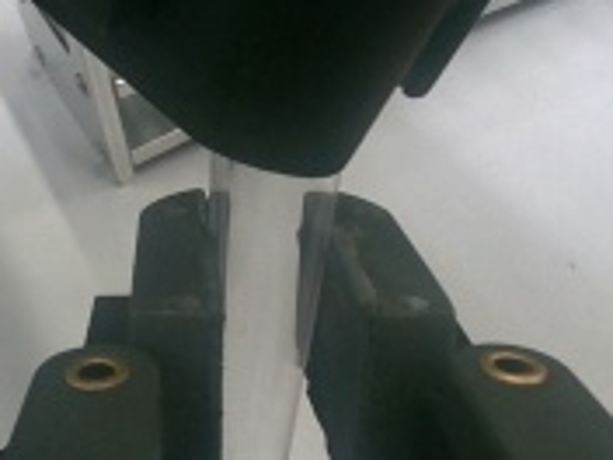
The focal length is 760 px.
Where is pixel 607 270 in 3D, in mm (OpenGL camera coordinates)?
(90, -13, -243)

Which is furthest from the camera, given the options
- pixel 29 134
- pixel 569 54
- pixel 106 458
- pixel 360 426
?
pixel 569 54

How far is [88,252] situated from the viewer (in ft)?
0.813

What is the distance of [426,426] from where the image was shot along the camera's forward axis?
8.1 centimetres

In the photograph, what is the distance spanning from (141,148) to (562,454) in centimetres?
22.0

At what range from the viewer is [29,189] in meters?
0.268

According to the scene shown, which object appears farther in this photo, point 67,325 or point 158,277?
point 67,325

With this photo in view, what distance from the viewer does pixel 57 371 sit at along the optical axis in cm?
7.1

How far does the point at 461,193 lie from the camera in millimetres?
264

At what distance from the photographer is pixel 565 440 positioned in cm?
6.6

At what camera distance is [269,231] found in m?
0.078

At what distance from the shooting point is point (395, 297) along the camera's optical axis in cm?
8.0

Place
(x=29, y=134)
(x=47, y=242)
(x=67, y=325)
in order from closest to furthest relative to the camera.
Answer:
1. (x=67, y=325)
2. (x=47, y=242)
3. (x=29, y=134)

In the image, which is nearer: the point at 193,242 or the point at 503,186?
the point at 193,242

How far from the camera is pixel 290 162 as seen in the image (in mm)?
66

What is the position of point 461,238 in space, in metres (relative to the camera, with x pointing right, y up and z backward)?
(0.048, -0.003, -0.251)

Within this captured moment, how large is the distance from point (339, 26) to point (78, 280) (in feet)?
0.659

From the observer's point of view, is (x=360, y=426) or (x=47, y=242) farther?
(x=47, y=242)

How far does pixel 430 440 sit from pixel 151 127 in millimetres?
207

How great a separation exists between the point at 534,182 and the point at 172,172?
125 mm

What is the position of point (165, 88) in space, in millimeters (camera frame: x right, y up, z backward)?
(-12, 12, -65)
